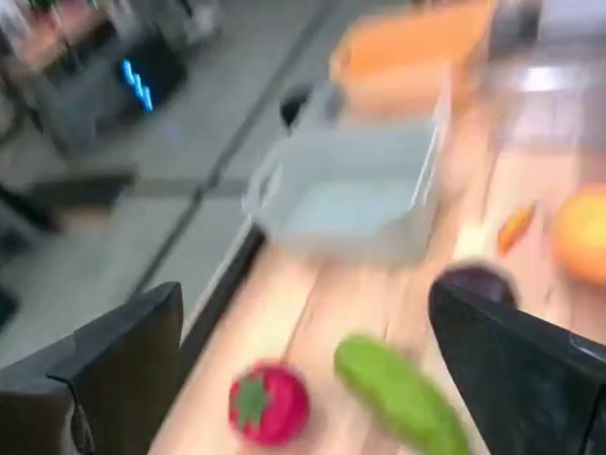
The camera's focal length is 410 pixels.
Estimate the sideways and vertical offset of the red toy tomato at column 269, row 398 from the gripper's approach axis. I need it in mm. left: 10, then down: 178
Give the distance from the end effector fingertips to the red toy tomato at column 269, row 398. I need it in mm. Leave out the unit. 240
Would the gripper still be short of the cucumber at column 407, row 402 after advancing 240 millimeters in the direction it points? no
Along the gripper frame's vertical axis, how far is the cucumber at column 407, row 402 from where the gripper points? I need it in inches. down: 6.2
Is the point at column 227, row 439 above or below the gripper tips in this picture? below
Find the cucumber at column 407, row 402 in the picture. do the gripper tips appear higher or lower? higher
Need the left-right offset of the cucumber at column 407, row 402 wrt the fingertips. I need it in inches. right: 3.5
